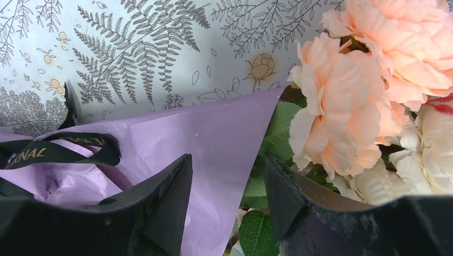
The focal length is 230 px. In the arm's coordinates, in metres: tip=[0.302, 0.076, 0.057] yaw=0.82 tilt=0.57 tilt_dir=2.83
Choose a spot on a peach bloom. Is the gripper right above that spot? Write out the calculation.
Peach bloom: pixel (403, 28)
Where the gripper would land: (227, 158)
Offset right in the picture ≈ 0.085 m
Offset up in the picture ≈ 0.076 m
Picture right, in the arm's axes = (cos(yaw), sin(yaw)) = (cos(0.82), sin(0.82)) = (0.682, 0.731)
Picture up, in the arm's axes = (-sin(yaw), cos(yaw)) = (-0.731, 0.682)
Move = offset right × picture right + offset up × picture up = 0.085 × (0.682, 0.731) + 0.076 × (-0.731, 0.682) = (0.002, 0.114) m
Target = tip + move = (0.302, 0.076) + (0.002, 0.114) = (0.304, 0.190) m
Distance to move = √(0.002² + 0.114²) = 0.114 m
Lined up (within 0.02 m)? 0.114 ≥ 0.02, so no
